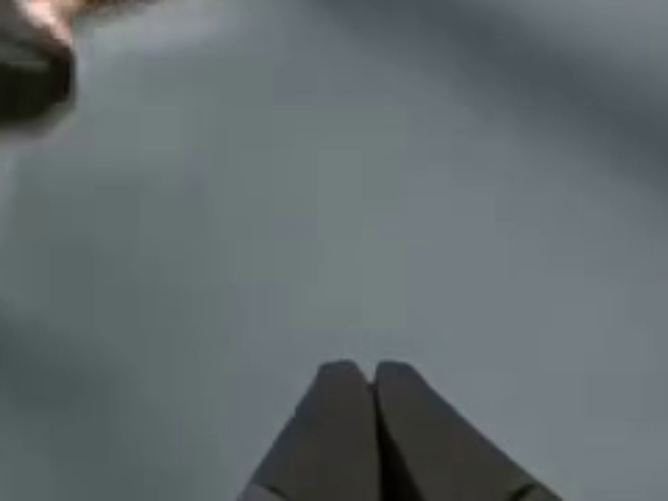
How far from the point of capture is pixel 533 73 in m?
0.27

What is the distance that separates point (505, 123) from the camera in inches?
10.84

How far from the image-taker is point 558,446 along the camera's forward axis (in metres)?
0.22

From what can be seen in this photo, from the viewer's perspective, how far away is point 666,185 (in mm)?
244

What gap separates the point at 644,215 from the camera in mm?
245

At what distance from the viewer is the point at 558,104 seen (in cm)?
26.6

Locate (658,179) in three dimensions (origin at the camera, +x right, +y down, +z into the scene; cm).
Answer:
(8.6, -1.9, 24.6)

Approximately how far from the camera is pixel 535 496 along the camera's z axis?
2.86 inches

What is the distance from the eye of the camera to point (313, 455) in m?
0.08

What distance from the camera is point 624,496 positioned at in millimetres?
212
